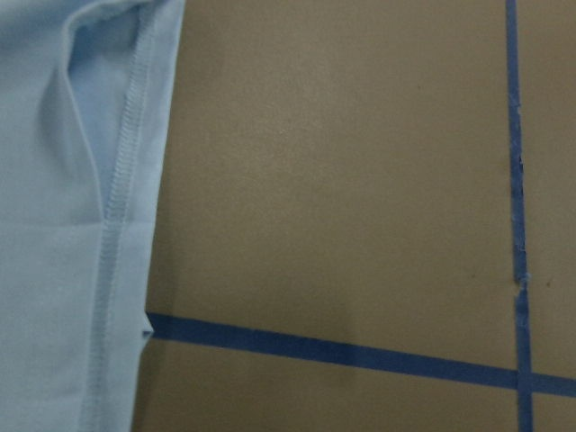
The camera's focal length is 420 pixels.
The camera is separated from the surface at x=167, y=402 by 16.7 centimetres.
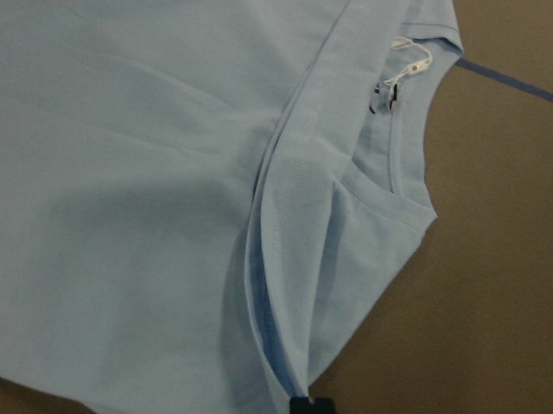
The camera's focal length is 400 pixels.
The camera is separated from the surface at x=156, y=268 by 21.3 centimetres.
